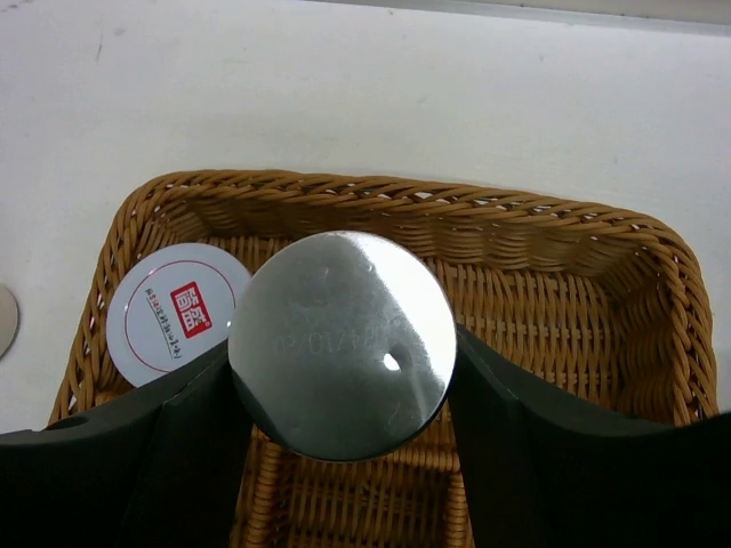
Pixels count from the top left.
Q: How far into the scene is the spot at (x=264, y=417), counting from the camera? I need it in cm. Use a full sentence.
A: The depth of the spot at (x=264, y=417) is 10.5cm.
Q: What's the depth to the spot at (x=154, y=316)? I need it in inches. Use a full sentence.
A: Relative to the camera, the spot at (x=154, y=316) sits at a depth of 6.8in.
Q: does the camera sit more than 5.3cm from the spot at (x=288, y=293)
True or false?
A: True
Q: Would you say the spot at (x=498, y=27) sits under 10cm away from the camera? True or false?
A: False
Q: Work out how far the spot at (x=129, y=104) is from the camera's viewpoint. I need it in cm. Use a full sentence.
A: The distance from the camera to the spot at (x=129, y=104) is 33.0cm.
